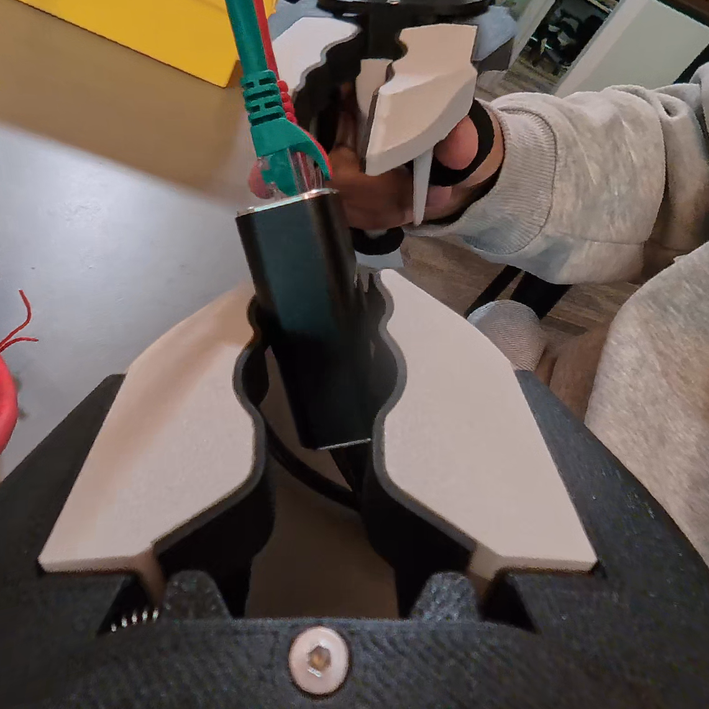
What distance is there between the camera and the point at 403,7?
0.188m

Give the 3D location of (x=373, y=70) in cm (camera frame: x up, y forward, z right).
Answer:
(12.6, 21.1, 0.8)

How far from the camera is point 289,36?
172mm

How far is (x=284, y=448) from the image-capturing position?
0.187m

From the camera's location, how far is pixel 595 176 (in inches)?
12.68

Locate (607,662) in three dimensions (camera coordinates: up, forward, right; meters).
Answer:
(-0.032, 0.057, 0.026)

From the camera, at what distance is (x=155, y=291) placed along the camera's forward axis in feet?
0.697

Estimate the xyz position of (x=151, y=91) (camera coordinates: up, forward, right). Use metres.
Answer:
(0.173, 0.306, -0.132)

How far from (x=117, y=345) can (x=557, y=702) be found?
18.0 cm

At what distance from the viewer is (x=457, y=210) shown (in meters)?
0.299

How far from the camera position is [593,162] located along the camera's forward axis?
0.320m

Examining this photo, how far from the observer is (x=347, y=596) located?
174mm

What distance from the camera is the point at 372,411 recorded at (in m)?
0.117

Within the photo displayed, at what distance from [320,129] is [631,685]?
196 mm

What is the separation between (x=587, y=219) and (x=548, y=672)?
334 millimetres
